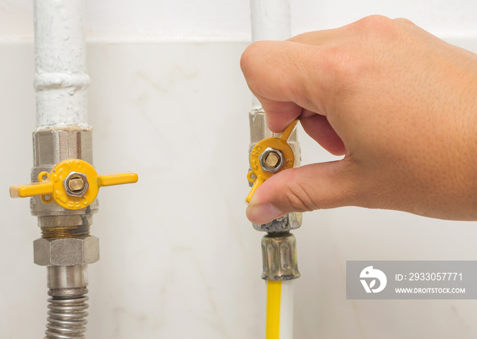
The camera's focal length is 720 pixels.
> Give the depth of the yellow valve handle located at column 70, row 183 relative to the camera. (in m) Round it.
0.36 m
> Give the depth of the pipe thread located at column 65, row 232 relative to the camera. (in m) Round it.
0.38 m
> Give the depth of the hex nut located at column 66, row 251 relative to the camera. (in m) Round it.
0.38 m
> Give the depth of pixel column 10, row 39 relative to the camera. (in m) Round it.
0.43 m
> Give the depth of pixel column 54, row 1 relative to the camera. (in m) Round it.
0.38 m
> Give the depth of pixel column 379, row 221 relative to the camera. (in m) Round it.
0.45 m
